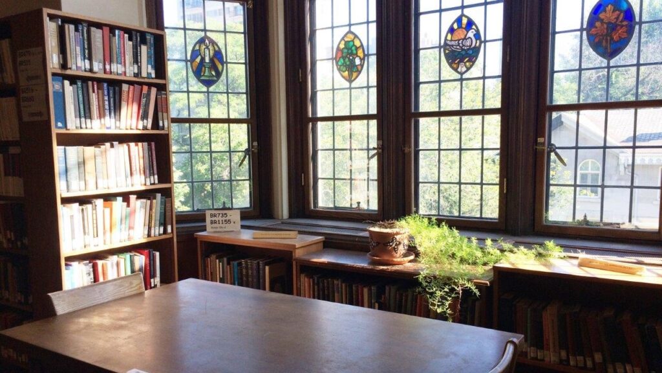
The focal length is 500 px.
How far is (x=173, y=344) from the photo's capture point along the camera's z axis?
171 cm

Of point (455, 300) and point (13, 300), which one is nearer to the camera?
point (455, 300)

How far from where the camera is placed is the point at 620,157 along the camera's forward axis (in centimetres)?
291

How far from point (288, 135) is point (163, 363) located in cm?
279

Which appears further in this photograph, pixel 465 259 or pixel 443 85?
pixel 443 85

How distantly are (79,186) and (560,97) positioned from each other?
9.79 ft

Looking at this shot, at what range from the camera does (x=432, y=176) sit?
3.56 metres

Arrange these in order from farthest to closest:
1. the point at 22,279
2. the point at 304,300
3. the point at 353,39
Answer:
the point at 353,39 → the point at 22,279 → the point at 304,300

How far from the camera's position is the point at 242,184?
13.7 feet

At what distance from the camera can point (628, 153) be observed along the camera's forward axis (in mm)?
2881

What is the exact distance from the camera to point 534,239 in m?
3.07

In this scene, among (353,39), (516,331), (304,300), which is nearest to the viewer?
(304,300)

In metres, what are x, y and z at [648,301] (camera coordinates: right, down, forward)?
(1.65, 0.60, 2.59)

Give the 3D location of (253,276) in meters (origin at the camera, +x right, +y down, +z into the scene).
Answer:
(-0.55, 0.64, 3.54)

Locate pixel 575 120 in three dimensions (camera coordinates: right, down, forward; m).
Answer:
(1.49, -0.40, 3.04)

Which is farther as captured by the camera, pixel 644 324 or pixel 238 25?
pixel 238 25

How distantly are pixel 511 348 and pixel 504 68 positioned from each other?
2.28 meters

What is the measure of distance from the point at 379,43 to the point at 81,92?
203 cm

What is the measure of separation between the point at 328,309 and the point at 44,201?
6.33 feet

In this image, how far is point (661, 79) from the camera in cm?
277

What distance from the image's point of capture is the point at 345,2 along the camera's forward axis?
384 cm

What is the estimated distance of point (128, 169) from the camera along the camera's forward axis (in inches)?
130

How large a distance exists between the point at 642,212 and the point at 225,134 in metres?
2.97
